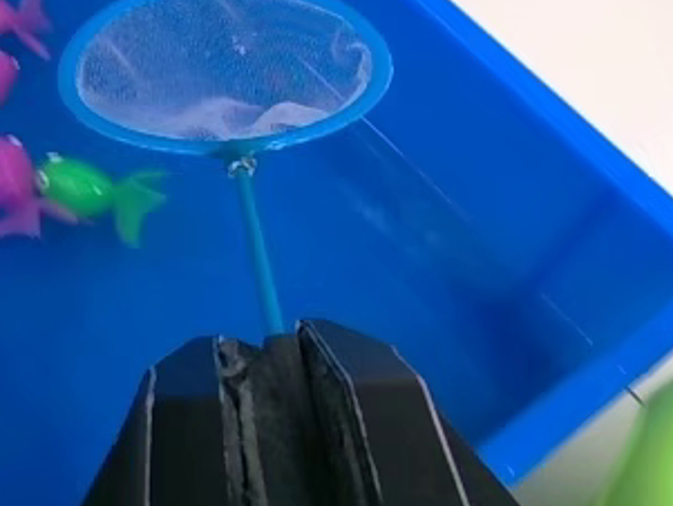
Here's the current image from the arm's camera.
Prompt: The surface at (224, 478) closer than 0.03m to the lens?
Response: No

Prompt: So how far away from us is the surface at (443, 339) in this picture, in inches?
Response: Around 10.3in.

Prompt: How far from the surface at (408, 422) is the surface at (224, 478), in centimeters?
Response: 1.6cm or so.

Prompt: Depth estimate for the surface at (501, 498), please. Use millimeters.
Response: It's roughly 67mm from the lens.

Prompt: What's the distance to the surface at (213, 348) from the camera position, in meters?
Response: The camera is 0.082m from the surface at (213, 348).

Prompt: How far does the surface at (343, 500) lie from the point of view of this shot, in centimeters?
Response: Somewhere near 6.6cm.

